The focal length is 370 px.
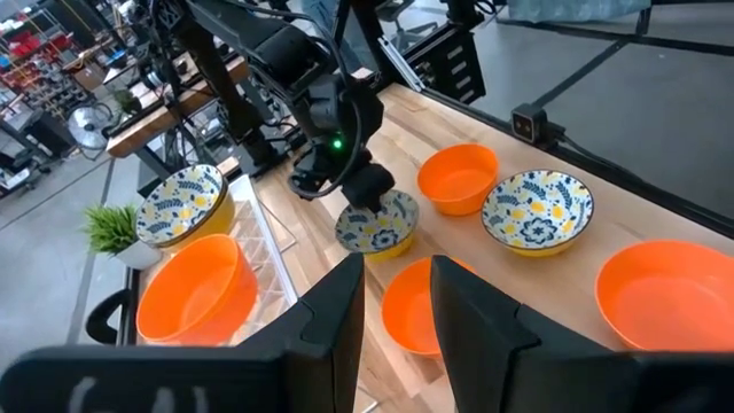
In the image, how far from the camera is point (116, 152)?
1.81 meters

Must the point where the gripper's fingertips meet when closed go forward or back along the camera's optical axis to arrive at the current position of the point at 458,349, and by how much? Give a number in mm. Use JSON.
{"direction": "back", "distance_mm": 26}

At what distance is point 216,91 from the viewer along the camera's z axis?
694mm

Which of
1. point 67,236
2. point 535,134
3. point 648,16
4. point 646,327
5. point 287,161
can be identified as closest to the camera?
point 646,327

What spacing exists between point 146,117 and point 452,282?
2.20 meters

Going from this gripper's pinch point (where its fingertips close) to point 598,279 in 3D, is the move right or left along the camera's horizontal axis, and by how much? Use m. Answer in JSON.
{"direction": "right", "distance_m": 0.210}

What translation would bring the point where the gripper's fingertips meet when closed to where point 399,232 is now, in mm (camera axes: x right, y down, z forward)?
(33, 13, 423)

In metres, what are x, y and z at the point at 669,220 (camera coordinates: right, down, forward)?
(0.336, 0.012, 0.411)

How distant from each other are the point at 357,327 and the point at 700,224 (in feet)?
1.56

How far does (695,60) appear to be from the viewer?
171.4 centimetres

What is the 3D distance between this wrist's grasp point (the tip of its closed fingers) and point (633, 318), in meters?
0.35

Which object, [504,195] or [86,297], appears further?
[86,297]

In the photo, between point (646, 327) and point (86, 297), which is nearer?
point (646, 327)

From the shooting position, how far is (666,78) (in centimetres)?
171.4

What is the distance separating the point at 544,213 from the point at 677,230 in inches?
5.31

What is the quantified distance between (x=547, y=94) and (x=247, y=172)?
1.75 metres

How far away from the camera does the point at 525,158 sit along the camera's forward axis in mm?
569

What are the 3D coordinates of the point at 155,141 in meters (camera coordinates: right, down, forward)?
(-1.171, -0.374, 2.015)

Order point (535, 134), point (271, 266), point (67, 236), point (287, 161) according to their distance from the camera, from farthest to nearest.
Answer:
point (67, 236) → point (287, 161) → point (535, 134) → point (271, 266)

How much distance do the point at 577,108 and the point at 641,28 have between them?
2.238 feet

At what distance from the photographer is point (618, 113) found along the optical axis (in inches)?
66.82

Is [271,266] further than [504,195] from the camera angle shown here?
No

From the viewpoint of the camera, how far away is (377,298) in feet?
1.67

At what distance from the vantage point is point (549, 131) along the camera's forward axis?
21.36 inches

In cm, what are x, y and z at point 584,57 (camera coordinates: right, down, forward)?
(122.5, -86.7, 209.5)

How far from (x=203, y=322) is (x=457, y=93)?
34.07 inches

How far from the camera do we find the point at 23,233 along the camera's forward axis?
4.07 m
